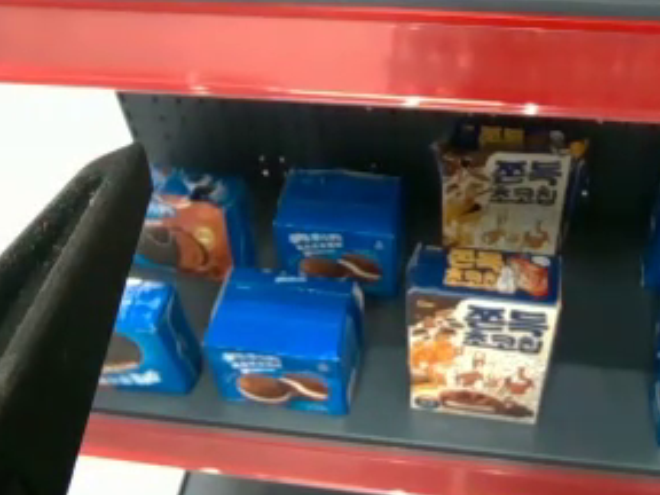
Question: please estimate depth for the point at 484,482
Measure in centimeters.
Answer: 58.3 centimeters

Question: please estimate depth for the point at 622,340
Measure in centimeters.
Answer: 63.9 centimeters

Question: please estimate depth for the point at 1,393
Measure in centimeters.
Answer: 8.4 centimeters

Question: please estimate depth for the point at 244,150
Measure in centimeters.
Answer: 80.6 centimeters

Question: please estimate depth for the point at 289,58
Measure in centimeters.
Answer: 31.3 centimeters

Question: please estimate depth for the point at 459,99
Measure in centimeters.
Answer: 30.7 centimeters

